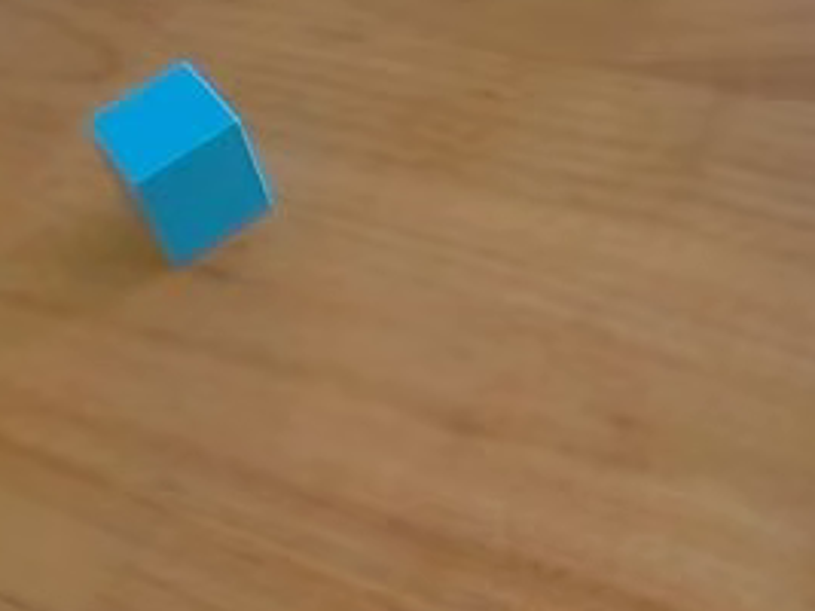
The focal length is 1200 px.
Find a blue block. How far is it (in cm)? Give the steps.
Location: (172, 135)
Edges: (140, 86), (231, 234)
Size in the image = √((231 - 140)² + (234 - 86)²) = 174 px
True size ≈ 4.2 cm
Distance from the camera = focal length · true size / size in the image = 1200 · 4.2 / 174 = 29.0 cm
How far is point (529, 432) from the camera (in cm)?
25.1
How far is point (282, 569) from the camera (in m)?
0.249
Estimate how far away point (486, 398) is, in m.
0.258
